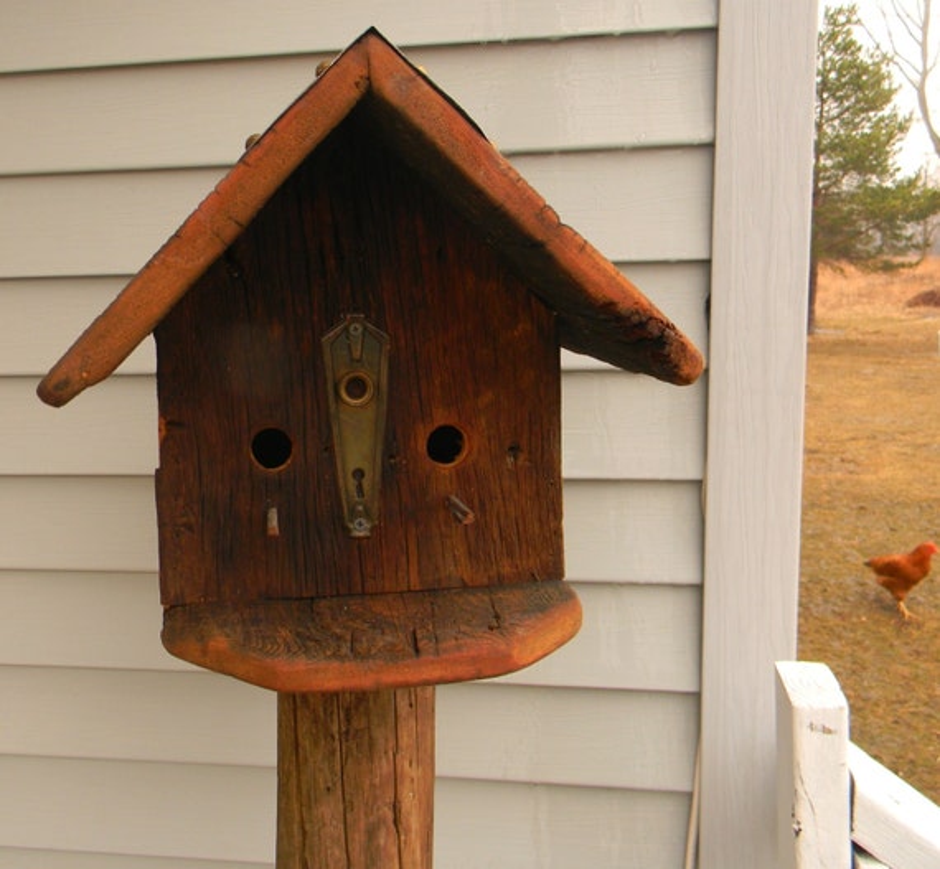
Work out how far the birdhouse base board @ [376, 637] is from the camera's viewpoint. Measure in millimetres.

Approximately 1101 mm.

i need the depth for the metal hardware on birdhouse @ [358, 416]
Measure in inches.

Roughly 45 in from the viewpoint.

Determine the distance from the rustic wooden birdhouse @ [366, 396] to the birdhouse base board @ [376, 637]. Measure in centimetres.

I get 19 cm.

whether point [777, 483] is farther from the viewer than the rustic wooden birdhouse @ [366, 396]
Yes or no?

Yes.

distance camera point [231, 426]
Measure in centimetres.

Approximately 115 cm.

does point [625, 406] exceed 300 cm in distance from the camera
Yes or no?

No.

